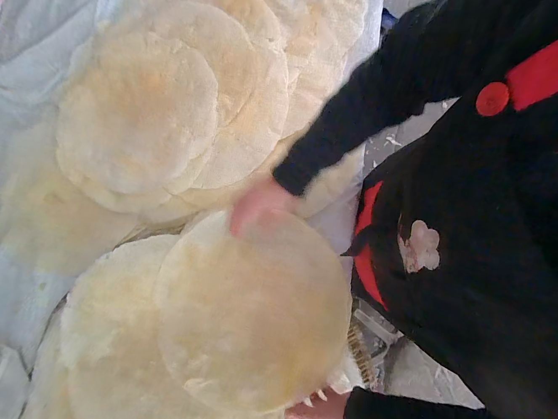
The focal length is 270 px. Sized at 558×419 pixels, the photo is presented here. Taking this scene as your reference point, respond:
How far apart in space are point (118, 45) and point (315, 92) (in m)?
0.481

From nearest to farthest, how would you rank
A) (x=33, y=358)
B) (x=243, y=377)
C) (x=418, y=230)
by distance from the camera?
1. (x=418, y=230)
2. (x=243, y=377)
3. (x=33, y=358)

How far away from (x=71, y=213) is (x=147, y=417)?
1.490 feet

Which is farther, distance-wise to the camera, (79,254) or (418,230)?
(79,254)

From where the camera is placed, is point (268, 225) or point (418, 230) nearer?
point (418, 230)

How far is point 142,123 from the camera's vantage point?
590mm

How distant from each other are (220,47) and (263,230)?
1.388 feet

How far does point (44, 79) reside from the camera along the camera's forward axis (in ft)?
2.191

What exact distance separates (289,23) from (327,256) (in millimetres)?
551

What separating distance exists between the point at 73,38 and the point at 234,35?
435 mm

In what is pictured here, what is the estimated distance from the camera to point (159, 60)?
2.024ft

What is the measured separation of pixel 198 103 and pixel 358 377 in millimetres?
643

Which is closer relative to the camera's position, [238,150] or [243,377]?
[243,377]

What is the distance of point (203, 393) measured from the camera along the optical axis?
0.486 meters

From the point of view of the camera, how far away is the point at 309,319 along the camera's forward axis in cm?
50.9

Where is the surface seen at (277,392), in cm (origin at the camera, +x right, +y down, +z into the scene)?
(-0.3, 32.5, 47.8)

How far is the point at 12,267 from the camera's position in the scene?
0.597 m

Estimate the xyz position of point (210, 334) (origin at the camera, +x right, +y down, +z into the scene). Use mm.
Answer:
(-131, 237, 512)

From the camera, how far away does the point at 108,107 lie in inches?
23.92

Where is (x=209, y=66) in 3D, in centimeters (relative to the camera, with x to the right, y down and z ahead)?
(-15.6, -32.0, 60.1)

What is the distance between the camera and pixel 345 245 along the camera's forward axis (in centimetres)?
56.8

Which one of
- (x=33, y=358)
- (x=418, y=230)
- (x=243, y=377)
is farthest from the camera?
(x=33, y=358)

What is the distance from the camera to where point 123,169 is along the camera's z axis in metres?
0.586
